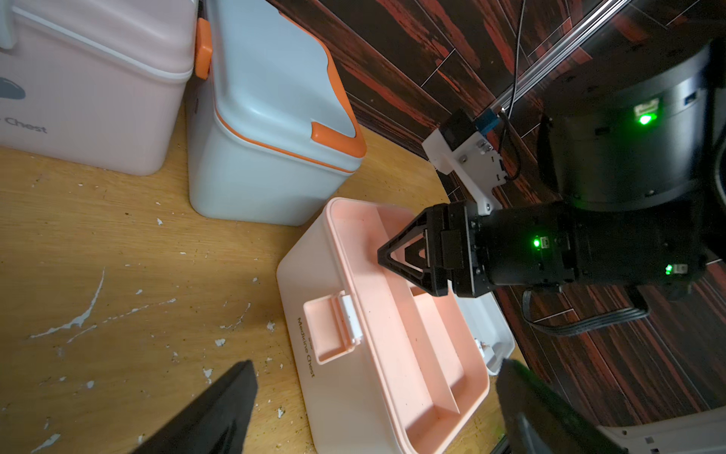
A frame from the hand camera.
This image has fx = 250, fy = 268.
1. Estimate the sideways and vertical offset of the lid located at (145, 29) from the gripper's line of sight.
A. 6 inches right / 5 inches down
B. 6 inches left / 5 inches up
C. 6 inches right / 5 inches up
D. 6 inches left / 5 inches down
B
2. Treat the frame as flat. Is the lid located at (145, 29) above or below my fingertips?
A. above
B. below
A
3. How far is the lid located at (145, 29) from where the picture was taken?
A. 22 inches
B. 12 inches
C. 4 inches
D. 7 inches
D
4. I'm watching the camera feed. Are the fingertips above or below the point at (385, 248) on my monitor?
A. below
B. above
A
